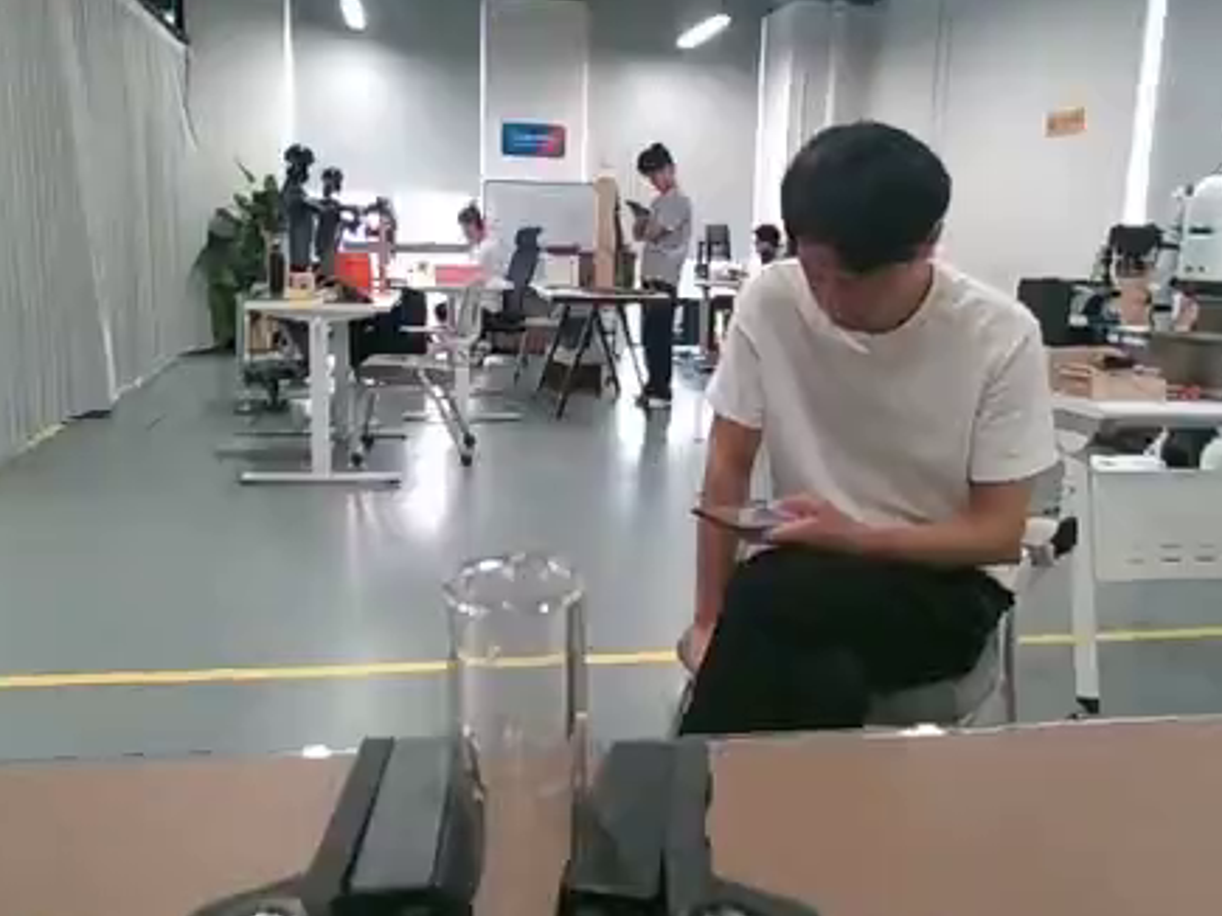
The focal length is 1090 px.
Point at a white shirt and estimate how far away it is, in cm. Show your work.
Location: (883, 422)
Edge pixels: (712, 386), (1049, 398)
Span in the image = sqrt((1049 - 712)**2 + (398 - 386)**2) = 337 px
True span ~ 45.9 cm
Depth = focal length * true span / span in the image = 1090 * 45.9 / 337 = 148.5 cm
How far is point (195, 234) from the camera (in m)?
6.693
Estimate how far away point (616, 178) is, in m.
6.753
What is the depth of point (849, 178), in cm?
130.6
